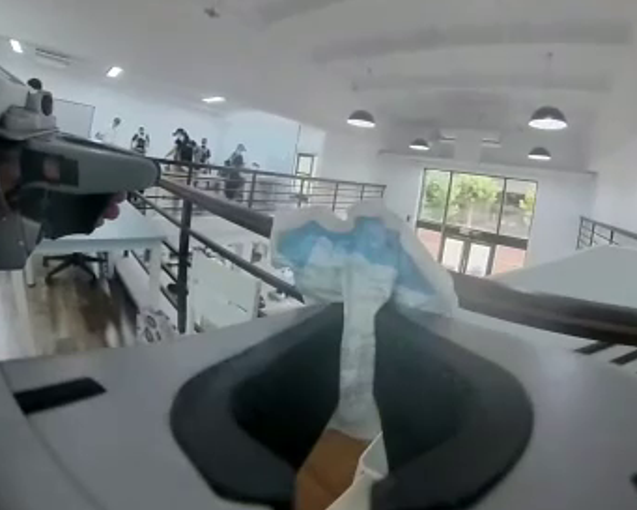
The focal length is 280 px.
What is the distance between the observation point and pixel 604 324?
45.4 centimetres

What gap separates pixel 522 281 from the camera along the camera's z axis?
175.6 centimetres

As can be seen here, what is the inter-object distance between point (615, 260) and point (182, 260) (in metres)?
2.809

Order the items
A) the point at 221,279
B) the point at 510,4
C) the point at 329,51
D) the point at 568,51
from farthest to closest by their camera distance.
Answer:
1. the point at 329,51
2. the point at 568,51
3. the point at 510,4
4. the point at 221,279

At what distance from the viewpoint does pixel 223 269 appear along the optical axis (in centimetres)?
106.4

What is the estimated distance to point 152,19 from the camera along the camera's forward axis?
3.857 m

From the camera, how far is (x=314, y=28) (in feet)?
13.086

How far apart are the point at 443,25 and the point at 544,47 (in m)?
1.694

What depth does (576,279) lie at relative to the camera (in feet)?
4.998

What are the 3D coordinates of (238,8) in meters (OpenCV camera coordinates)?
(-1.616, -4.177, 3.697)

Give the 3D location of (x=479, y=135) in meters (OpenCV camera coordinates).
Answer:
(3.812, -2.661, 5.565)

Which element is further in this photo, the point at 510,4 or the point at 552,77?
the point at 552,77

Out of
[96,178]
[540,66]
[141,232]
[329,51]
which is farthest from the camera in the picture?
[329,51]

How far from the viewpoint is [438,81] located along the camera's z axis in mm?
4674

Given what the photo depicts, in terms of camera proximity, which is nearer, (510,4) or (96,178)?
(96,178)

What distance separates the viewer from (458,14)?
2706 mm

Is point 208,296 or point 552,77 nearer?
point 208,296

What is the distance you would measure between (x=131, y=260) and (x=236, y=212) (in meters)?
2.035

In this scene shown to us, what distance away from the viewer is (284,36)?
14.499 feet

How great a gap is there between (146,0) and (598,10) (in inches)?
277.26

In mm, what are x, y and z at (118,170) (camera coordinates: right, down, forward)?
(-164, -57, 202)

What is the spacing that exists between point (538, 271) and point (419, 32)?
4.220m

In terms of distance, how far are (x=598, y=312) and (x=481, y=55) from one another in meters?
5.090
